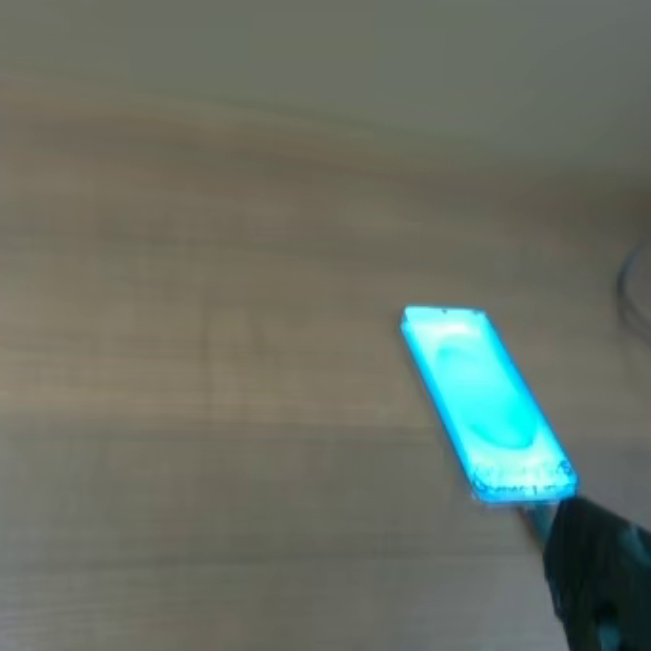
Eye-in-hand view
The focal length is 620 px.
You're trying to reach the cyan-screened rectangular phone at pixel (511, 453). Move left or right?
right
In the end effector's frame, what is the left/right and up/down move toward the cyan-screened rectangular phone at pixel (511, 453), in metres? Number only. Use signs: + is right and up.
[0.154, -0.164]
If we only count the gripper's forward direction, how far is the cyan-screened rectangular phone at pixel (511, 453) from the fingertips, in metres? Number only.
0.220
